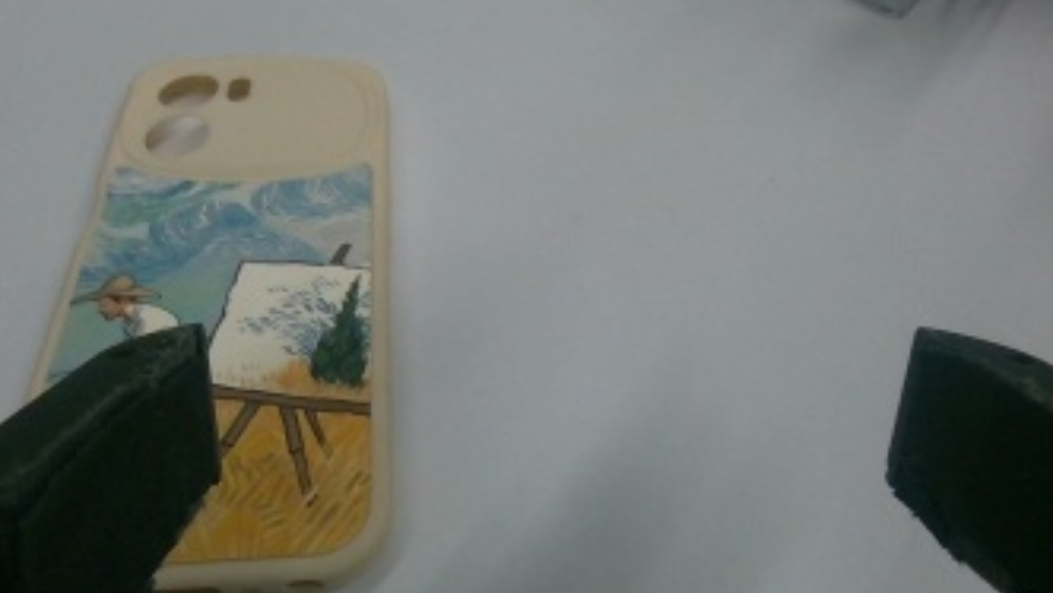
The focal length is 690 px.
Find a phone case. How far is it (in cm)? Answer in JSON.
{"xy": [233, 245], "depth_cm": 19.0}
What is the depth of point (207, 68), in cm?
23.5
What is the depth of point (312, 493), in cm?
15.2
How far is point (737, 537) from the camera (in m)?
0.165
